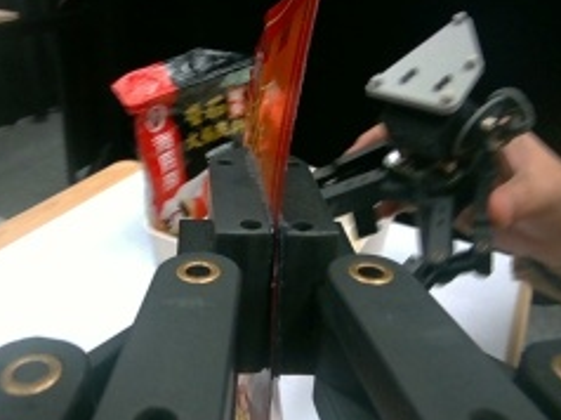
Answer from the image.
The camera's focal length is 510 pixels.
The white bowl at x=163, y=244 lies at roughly 52.3 cm from the camera.
